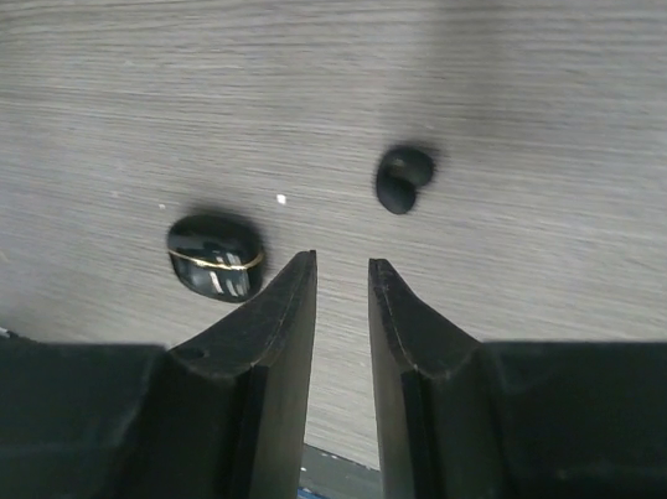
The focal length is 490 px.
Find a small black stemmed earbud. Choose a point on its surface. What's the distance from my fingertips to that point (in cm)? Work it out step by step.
Where the fingertips would meet: at (339, 267), depth ≈ 14.9 cm
Small black stemmed earbud: at (406, 169), depth ≈ 18.4 cm
Forward = object depth - fingertip depth = 18.4 - 14.9 = 3.5 cm
Right of the fingertips ≈ 2.4 cm
Down from the fingertips ≈ -3.3 cm
Distance = √(forward² + right² + down²) = √(3.5² + 2.4² + (-3.3)²) = 5.4 cm
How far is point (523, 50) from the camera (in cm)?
15.7
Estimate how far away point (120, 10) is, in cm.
21.1
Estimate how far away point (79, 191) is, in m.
0.288
